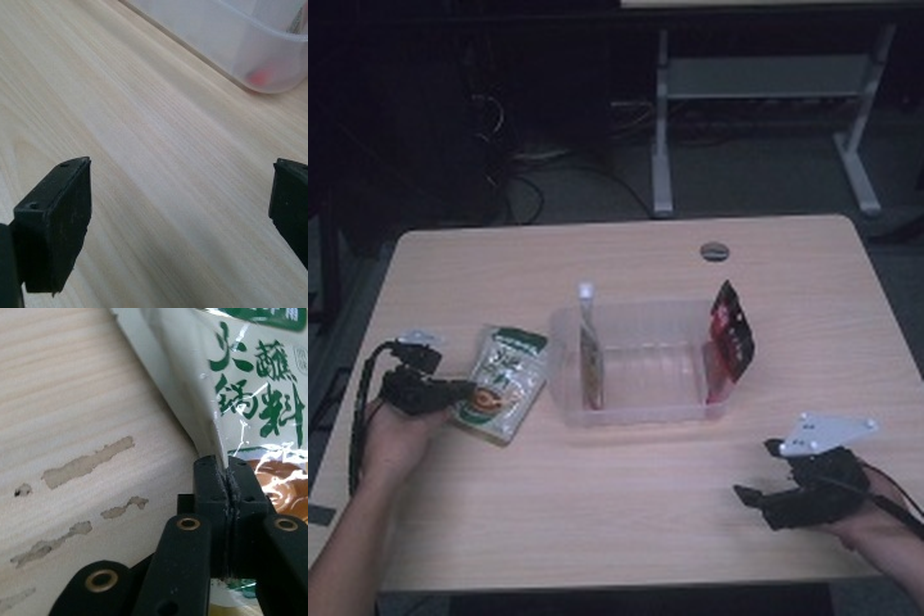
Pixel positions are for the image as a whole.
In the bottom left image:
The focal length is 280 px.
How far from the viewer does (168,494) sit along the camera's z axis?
0.389 feet

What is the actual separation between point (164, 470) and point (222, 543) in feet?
0.168

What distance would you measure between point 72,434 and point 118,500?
0.036 m

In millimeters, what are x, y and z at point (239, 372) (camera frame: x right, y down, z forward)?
(36, -38, 113)

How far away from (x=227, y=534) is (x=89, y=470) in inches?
2.66

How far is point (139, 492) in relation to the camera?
11.9 cm

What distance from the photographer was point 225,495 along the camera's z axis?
0.079m

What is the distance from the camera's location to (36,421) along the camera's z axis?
130 millimetres

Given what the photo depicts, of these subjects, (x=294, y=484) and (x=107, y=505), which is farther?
(x=107, y=505)

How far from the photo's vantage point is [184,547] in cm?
6.3

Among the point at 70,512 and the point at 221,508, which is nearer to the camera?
the point at 221,508

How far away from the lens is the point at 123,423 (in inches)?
5.11

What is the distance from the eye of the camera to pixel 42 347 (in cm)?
14.3

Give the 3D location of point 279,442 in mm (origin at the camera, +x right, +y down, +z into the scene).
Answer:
(48, -8, 102)

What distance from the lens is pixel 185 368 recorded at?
0.104 meters

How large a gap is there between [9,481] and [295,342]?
144 millimetres

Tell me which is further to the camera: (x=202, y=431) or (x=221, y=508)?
(x=202, y=431)
